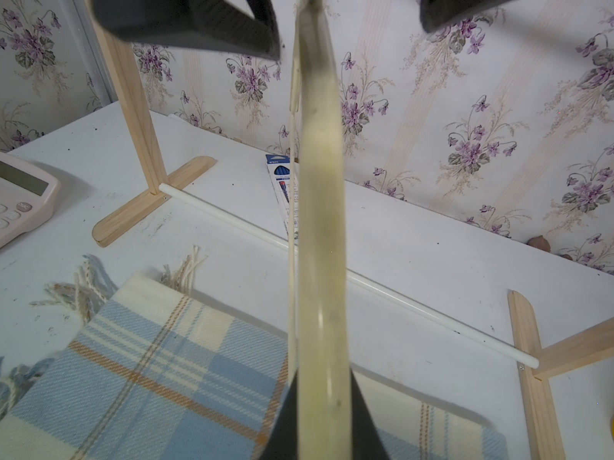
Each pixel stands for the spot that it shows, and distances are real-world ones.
straight-line distance the spot at pixel [511, 423] to the spot at pixel [20, 428]: 19 inches
camera depth of the spot at pixel [511, 423]: 11 inches
the spot at pixel [20, 428] depth: 9 inches
depth at the spot at pixel [80, 75]: 22 inches
the spot at pixel [270, 269] range from camera: 15 inches
deeper of the spot at pixel [372, 139] and the spot at pixel [123, 396]: The spot at pixel [372, 139]
